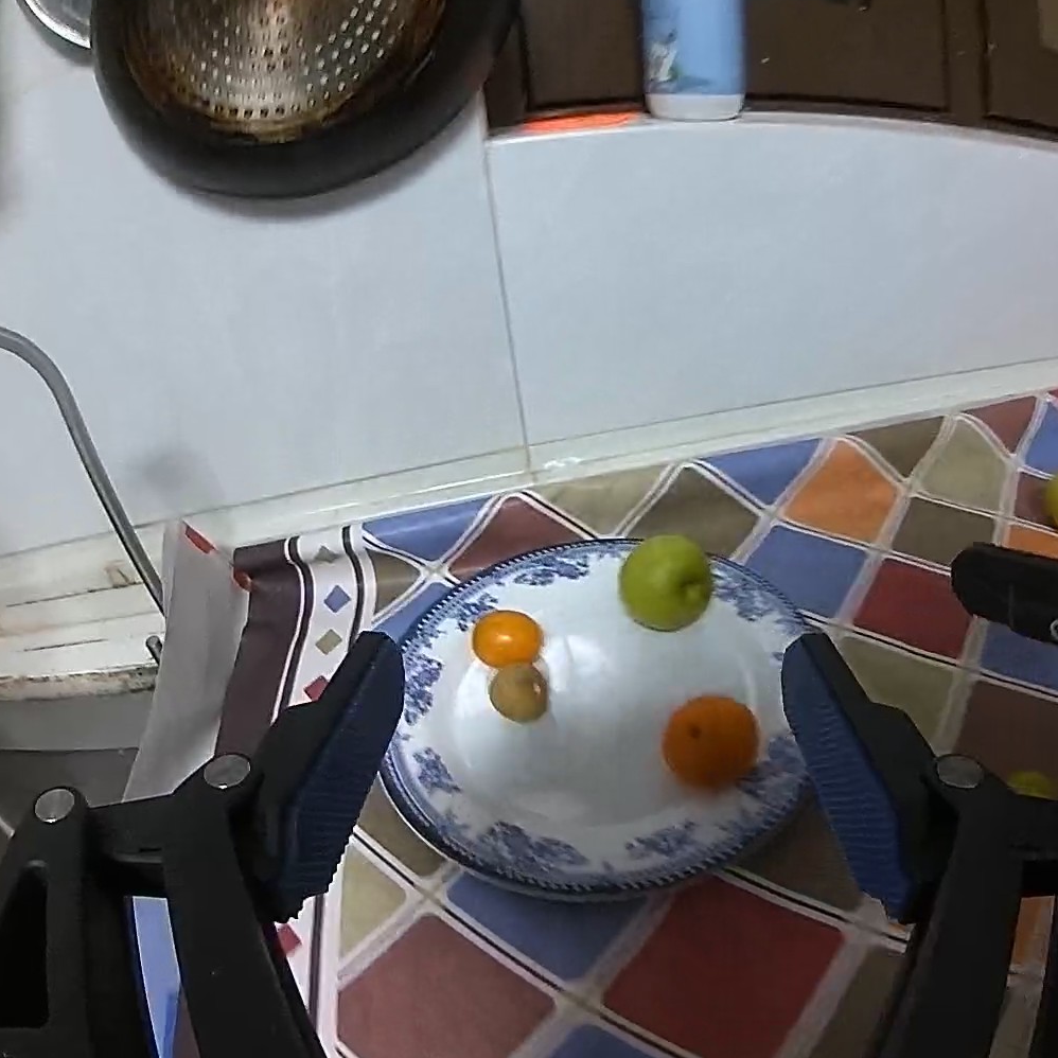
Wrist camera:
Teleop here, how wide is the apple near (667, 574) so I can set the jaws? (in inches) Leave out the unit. 1.9
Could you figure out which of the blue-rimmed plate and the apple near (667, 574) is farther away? apple
